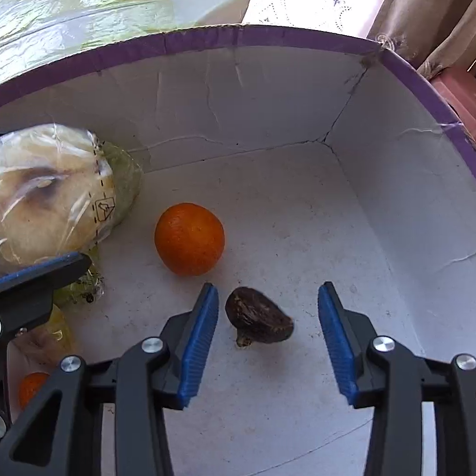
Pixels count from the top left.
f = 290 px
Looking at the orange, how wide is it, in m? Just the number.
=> 0.045
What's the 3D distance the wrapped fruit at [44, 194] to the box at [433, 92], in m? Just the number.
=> 0.211
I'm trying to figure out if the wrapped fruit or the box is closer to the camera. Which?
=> wrapped fruit
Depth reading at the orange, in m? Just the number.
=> 0.161
